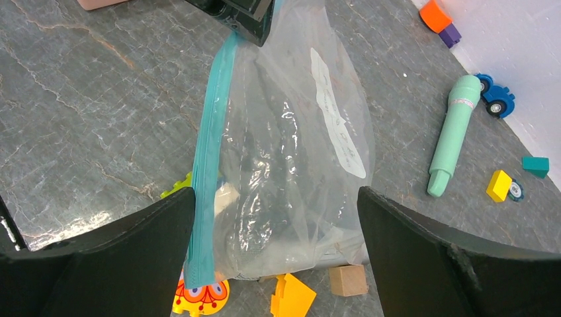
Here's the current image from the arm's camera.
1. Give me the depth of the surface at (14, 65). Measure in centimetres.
~30.5 centimetres.
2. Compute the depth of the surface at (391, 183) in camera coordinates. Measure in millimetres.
~406 millimetres.
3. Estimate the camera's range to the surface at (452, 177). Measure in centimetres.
~44.7 centimetres.
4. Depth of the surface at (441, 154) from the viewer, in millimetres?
~422 millimetres.
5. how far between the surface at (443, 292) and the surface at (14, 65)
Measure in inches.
~16.7 inches.
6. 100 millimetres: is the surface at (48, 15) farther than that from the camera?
Yes.
